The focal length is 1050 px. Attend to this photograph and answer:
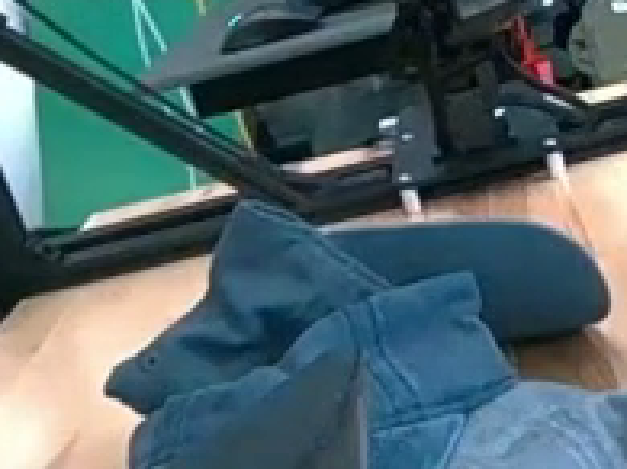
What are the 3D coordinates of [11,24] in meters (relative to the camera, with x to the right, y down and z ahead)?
(-0.210, -0.150, 0.771)

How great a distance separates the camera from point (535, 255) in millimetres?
468

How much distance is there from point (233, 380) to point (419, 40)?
1.227ft

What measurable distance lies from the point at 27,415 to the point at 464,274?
0.992 ft

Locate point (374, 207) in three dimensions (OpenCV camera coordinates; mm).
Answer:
(48, -20, 765)

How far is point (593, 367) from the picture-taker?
1.548 feet

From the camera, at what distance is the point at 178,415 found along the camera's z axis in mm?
408

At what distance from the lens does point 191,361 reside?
1.415 ft

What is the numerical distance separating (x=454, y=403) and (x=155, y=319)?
0.339 metres

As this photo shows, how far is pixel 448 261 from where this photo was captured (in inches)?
18.73

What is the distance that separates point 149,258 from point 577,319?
0.414 metres

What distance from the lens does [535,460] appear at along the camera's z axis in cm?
30.3

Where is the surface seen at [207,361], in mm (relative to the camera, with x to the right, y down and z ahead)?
(-40, 51, 430)

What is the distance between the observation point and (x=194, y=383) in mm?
425

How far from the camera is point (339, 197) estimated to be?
2.540 ft

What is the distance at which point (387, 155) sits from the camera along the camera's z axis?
2.743 feet
